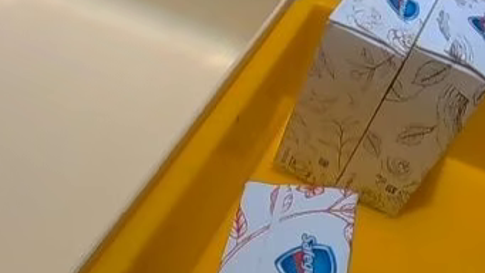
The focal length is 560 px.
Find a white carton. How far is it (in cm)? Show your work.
Location: (450, 73)
Endpoints: (394, 81), (466, 120)
Span in the image = sqrt((466 - 394)^2 + (120 - 81)^2) = 82 px
Real span ≈ 3.4 cm
Depth = focal length * real span / span in the image = 560 * 3.4 / 82 = 23.2 cm
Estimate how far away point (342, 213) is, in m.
0.161
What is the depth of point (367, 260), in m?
0.276
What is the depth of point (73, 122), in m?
0.315
